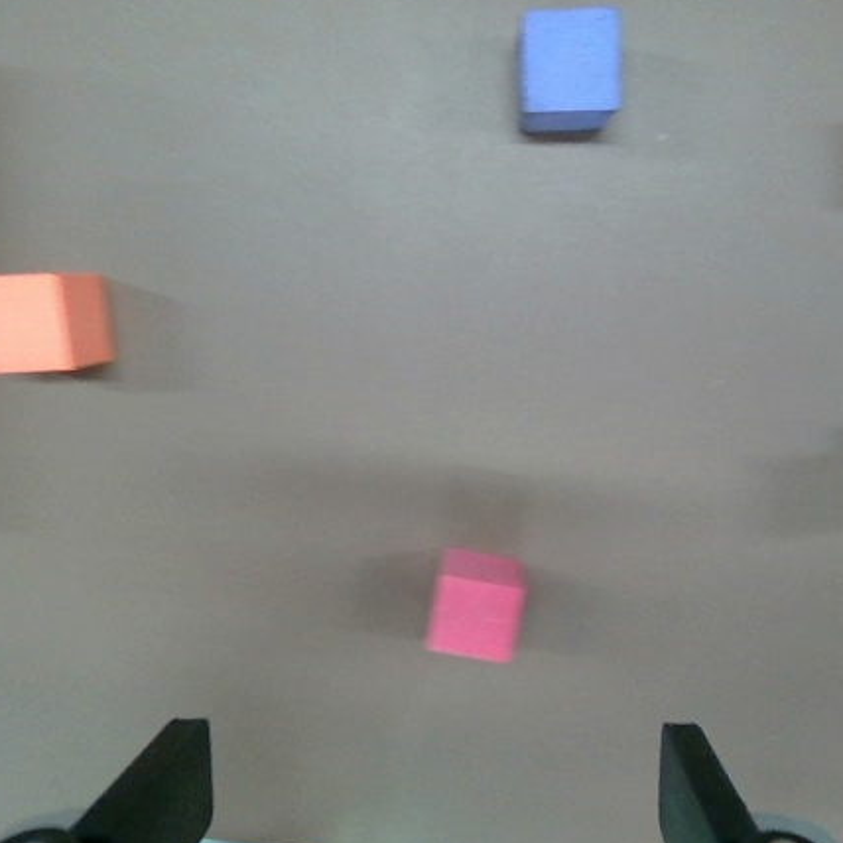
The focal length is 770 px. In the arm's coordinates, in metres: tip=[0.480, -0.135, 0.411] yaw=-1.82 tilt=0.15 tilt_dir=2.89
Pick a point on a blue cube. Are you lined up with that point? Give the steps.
Blue cube: at (570, 48)
Where the gripper would land: (471, 400)
Error right in the image ~ 0.068 m
Error up in the image ~ 0.227 m
Image right, in the arm's axes = (cos(yaw), sin(yaw)) = (cos(-1.82), sin(-1.82)) = (-0.247, -0.969)
Image up, in the arm's axes = (-sin(yaw), cos(yaw)) = (0.969, -0.247)
Move = error right * image right + error up * image up = 0.068 * (-0.247, -0.969) + 0.227 * (0.969, -0.247) = (0.203, -0.122) m
New position = tip + move = (0.480, -0.135) + (0.203, -0.122) = (0.683, -0.257) m
Length of the move = sqrt(0.203**2 + (-0.122)**2) = 0.237 m
Lined up (within 0.02 m)? 0.237 >= 0.02, so no
